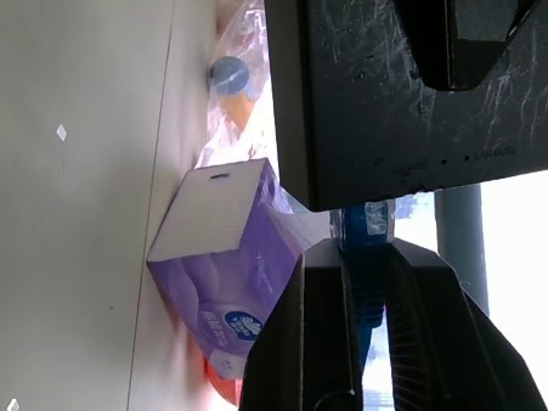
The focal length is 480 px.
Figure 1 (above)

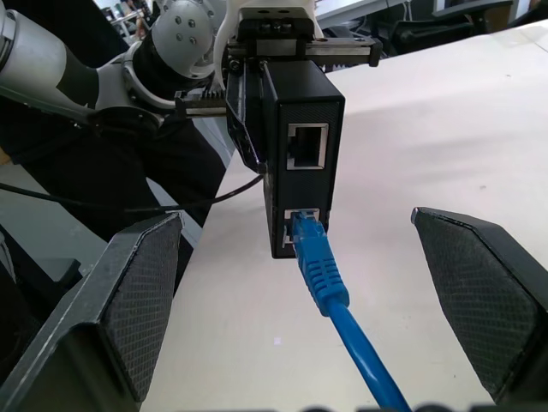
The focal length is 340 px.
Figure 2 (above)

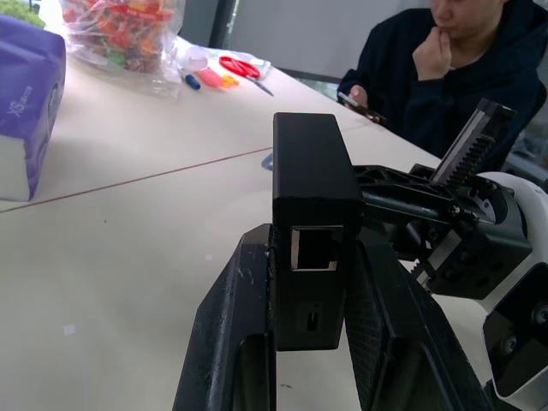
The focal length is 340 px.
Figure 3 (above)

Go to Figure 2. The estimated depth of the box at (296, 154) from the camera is 112 mm.
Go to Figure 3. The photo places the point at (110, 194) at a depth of 231 mm.
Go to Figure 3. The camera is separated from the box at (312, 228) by 76 mm.
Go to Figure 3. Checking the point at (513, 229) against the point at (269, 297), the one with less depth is the point at (269, 297).
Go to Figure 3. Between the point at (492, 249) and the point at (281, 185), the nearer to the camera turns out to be the point at (281, 185).
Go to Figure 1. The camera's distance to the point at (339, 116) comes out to 71 mm.
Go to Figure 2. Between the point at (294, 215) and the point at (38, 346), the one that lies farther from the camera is the point at (294, 215).
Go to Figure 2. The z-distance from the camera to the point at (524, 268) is 64 mm.
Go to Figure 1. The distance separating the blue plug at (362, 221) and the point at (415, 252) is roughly 11 mm.
